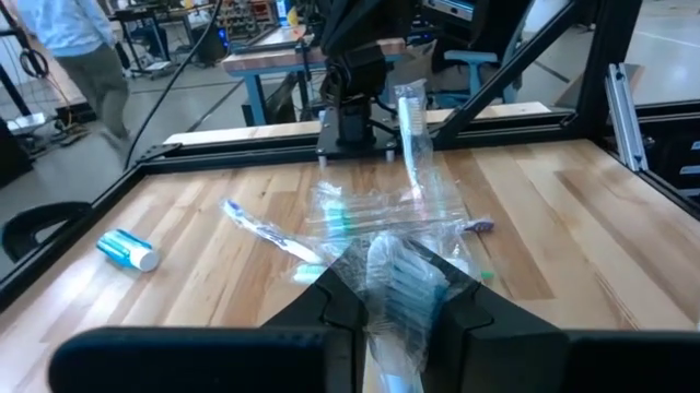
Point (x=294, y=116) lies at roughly 2.335 metres from the camera.
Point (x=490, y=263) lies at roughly 0.349 metres from the camera.
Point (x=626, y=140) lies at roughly 0.474 metres from the camera.
